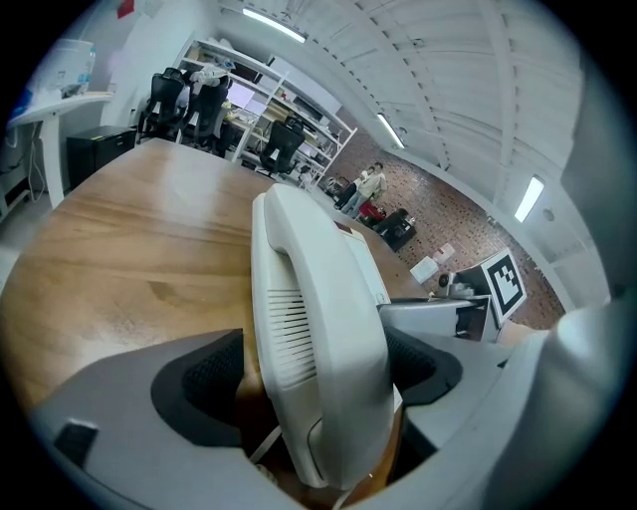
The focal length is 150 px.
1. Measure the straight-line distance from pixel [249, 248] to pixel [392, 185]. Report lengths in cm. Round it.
450 cm
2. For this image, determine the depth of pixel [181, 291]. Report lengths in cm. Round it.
9 cm
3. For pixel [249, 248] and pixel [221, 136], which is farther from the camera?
pixel [221, 136]
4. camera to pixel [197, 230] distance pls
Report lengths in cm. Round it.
14 cm
